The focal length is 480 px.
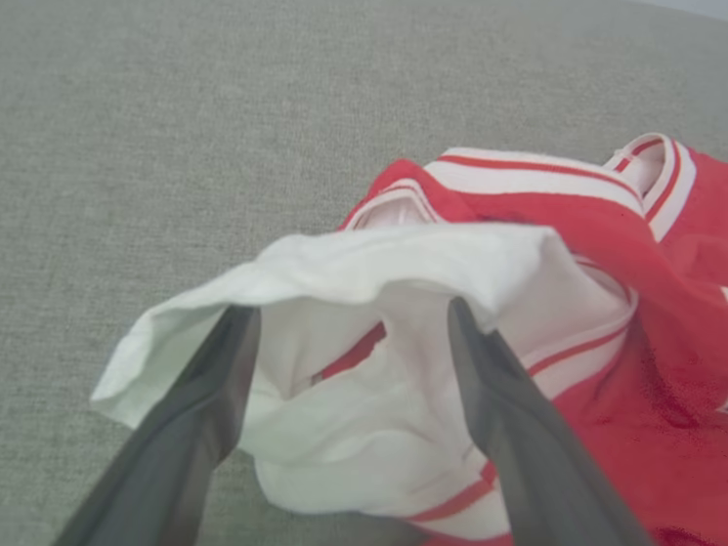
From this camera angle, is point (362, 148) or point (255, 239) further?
point (362, 148)

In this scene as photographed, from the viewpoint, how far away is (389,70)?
25.4 centimetres

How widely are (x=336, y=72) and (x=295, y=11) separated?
0.212 ft

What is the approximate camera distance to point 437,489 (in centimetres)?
11.6

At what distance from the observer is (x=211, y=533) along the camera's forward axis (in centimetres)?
13.7

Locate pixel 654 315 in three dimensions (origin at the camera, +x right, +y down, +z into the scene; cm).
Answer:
(8.7, 1.3, 14.1)

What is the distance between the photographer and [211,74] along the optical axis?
236mm

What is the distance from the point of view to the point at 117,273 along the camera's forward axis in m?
0.17

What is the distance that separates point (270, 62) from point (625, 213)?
188 mm

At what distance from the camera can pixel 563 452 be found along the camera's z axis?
6.7 cm

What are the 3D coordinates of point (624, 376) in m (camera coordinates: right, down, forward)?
(0.084, 0.033, 0.151)

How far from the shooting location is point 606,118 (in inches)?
9.95

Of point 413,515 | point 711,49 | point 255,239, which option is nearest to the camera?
point 413,515

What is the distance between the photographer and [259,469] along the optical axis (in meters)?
0.13

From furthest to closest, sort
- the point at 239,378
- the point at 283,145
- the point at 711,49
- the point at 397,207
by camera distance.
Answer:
the point at 711,49
the point at 283,145
the point at 397,207
the point at 239,378

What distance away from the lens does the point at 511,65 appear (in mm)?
272

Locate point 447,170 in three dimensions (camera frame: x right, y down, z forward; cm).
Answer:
(2.9, -3.6, 16.6)

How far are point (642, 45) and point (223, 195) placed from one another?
0.29 meters

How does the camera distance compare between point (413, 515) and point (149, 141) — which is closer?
point (413, 515)

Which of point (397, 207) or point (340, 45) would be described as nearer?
point (397, 207)

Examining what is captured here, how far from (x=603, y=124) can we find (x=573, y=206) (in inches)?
5.30

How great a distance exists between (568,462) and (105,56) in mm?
268

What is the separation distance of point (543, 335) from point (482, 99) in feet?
0.51
